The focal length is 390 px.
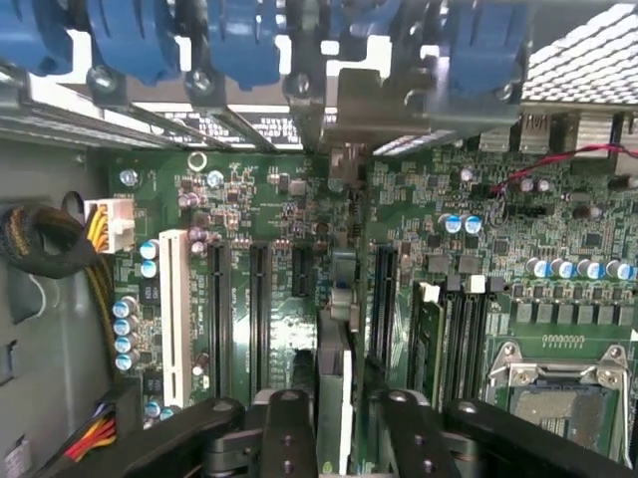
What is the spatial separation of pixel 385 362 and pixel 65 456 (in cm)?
14.4

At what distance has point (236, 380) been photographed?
20.2 centimetres

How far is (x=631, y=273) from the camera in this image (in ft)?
0.619

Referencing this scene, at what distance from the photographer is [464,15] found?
0.209ft

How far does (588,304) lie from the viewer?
19.4 centimetres

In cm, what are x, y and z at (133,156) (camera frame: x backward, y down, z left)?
(-18.6, -4.2, 8.8)

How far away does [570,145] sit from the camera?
164 millimetres

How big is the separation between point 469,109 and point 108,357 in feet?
0.673

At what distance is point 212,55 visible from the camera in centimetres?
6.7

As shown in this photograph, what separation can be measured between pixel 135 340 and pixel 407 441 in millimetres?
160

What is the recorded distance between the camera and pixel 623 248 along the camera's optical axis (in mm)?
195

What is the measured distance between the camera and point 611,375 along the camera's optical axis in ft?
0.657

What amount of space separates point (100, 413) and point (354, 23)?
7.55 inches

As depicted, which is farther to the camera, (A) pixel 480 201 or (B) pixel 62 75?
(A) pixel 480 201

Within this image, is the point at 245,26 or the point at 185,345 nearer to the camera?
the point at 245,26

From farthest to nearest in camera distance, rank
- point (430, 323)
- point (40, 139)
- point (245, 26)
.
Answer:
point (430, 323)
point (40, 139)
point (245, 26)

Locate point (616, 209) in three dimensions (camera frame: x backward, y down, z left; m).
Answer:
(-0.192, -0.017, -0.148)

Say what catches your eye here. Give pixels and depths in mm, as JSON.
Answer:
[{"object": "gpu", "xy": [334, 383], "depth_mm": 132}, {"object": "blue clips", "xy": [238, 39], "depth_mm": 65}]
